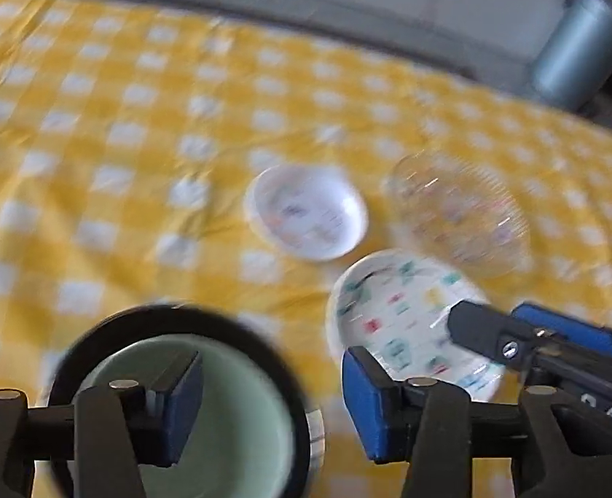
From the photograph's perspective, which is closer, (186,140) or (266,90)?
(186,140)

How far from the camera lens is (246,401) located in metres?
0.25

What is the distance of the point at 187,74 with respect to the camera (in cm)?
51.5

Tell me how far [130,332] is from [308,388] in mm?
155

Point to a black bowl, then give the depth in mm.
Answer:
(98, 350), 228 mm

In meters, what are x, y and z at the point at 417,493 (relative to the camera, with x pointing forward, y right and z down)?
(0.067, 0.015, 0.033)

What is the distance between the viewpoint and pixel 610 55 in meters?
1.48

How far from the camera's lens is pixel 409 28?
1.61 m

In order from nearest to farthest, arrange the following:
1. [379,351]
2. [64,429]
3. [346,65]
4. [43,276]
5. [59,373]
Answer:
1. [64,429]
2. [59,373]
3. [43,276]
4. [379,351]
5. [346,65]

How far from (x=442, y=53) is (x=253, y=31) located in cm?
115.3

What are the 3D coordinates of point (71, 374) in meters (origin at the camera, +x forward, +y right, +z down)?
(0.218, -0.101, 0.055)

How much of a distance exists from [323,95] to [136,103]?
19.6cm

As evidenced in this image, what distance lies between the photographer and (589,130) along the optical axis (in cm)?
72.3

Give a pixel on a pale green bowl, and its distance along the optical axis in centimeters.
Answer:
[244,423], 25.2 centimeters

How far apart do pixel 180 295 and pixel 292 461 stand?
6.66 inches

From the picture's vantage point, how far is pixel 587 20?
1.44 metres

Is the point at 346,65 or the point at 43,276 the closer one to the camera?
the point at 43,276

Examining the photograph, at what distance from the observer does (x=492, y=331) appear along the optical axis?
0.19m

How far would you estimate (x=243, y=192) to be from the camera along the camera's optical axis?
1.452 ft
